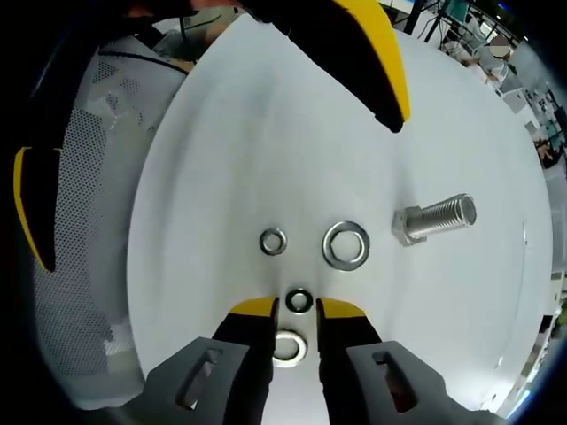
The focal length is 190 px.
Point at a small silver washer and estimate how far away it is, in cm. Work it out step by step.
Pixel: (273, 241)
Endpoints: (273, 227), (273, 255)
Span in the image = 255 - 227 = 28 px
Physical span ≈ 1.9 cm
Distance from the camera = focal length * physical span / span in the image = 190 * 1.9 / 28 = 12.9 cm
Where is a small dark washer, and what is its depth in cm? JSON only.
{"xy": [300, 299], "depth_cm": 12.0}
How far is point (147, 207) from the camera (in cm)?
13.6
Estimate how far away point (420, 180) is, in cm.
13.6
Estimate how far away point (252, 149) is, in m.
0.143
